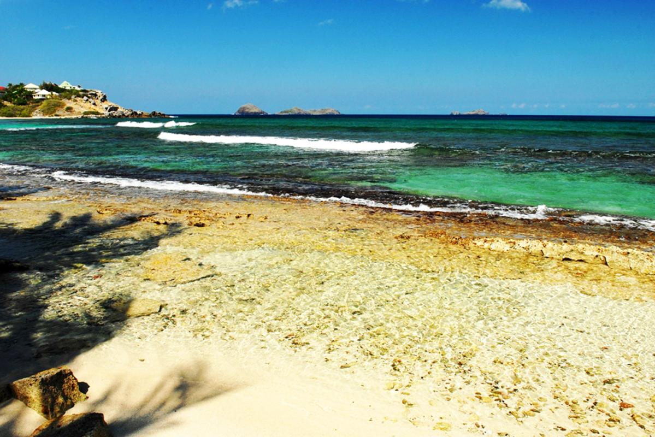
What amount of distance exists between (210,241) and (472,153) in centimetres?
1911

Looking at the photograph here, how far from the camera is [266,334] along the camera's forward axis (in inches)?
173

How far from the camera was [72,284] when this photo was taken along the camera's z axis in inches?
213

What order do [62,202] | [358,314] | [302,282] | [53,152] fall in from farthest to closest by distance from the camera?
[53,152], [62,202], [302,282], [358,314]

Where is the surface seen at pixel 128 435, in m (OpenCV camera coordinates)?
(-1.38, 1.50, 2.97)

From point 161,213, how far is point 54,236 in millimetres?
2358

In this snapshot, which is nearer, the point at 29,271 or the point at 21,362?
the point at 21,362

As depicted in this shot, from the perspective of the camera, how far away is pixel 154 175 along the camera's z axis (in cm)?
1596

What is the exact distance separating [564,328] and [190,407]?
377 centimetres

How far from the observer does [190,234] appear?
25.6 ft

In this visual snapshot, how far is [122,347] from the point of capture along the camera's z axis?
4074mm

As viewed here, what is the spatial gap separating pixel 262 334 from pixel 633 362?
3506 mm

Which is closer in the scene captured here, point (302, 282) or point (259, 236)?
point (302, 282)

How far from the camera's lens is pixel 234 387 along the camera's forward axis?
3557 mm

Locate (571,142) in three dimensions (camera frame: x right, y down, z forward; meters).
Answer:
(17.00, -5.32, 29.86)

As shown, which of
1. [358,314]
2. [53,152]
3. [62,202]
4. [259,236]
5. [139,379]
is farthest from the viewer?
[53,152]

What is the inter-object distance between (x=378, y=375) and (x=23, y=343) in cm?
333

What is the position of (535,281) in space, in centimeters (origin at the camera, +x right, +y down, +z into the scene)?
(283, 85, 583)

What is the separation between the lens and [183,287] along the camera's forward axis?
5418mm

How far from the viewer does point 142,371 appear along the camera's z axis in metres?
3.73

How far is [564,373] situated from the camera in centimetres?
375

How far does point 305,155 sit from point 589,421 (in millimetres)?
20378
